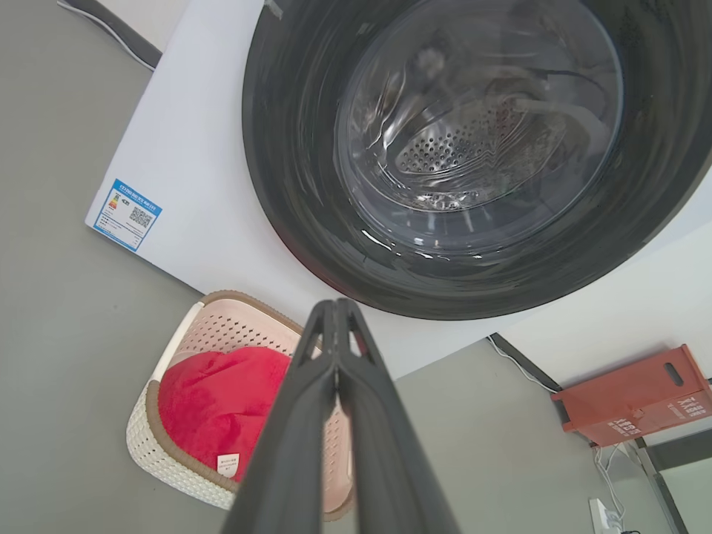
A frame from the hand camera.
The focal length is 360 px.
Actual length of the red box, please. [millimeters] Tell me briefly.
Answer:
472mm.
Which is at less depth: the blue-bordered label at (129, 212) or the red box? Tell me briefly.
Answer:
Should be the blue-bordered label.
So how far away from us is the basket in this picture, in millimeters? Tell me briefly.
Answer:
Roughly 507mm.
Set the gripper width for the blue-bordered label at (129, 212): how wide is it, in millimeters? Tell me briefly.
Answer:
Approximately 69mm.
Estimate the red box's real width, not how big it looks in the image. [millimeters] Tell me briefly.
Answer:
roughly 252mm
